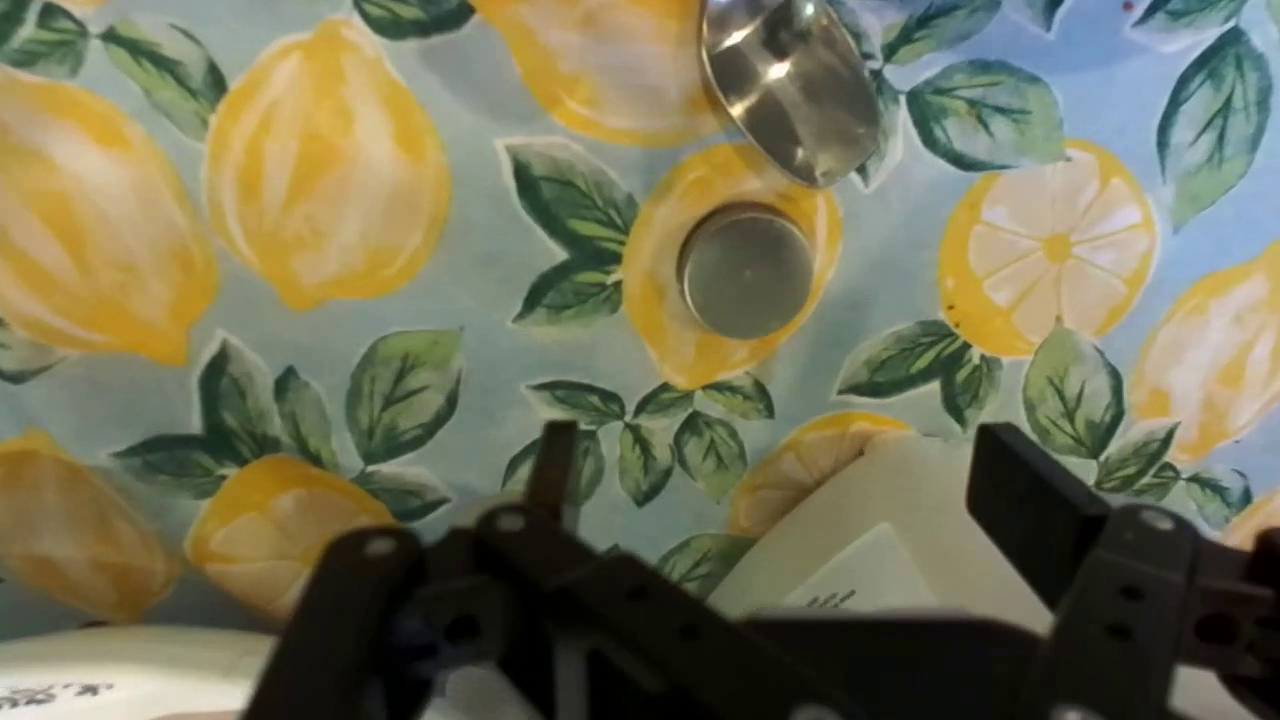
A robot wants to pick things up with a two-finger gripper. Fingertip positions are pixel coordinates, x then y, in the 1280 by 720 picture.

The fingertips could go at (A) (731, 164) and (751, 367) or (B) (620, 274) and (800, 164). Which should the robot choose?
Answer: A

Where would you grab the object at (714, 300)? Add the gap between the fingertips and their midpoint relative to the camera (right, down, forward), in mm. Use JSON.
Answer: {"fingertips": [[663, 328], [829, 209]], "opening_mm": 65, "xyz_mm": [33, -29, 236]}

